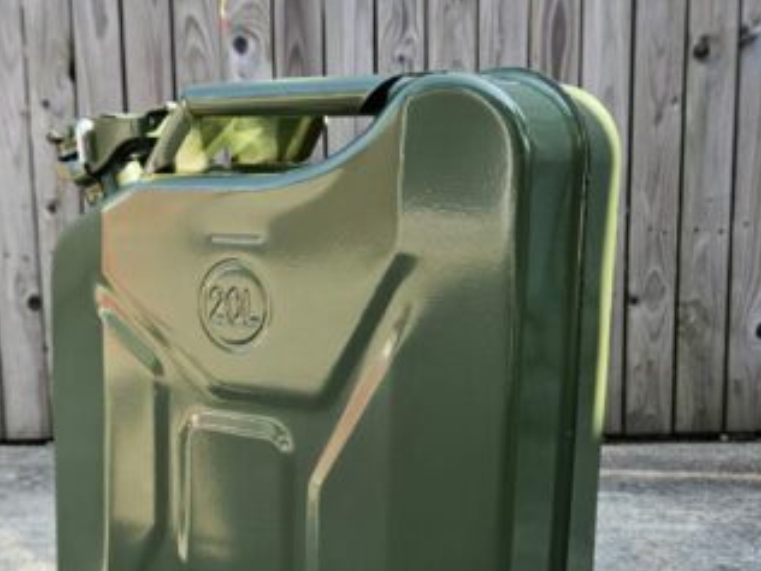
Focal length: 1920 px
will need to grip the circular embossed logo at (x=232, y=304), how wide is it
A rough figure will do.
2 inches
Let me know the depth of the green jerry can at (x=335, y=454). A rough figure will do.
44 inches
